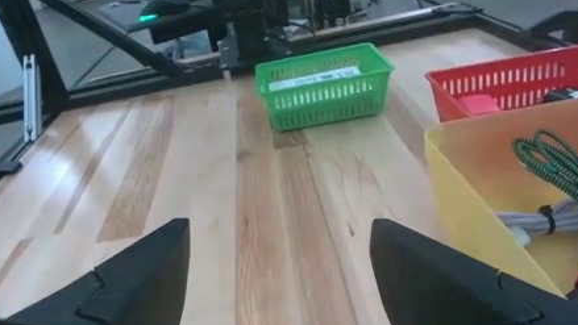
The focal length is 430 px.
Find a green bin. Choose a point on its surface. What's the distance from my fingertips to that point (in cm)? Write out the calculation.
Where the fingertips would meet: at (282, 233), depth ≈ 10.9 cm
Green bin: at (320, 87), depth ≈ 47.4 cm
Forward = object depth − fingertip depth = 47.4 − 10.9 = 36.5 cm
Right of the fingertips ≈ 7.7 cm
Down from the fingertips ≈ -10.0 cm
Total distance = √(forward² + right² + down²) = √(36.5² + 7.7² + (-10.0)²) = 38.6 cm
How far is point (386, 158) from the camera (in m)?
0.416
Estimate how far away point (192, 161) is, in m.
0.495
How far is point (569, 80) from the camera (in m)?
0.407
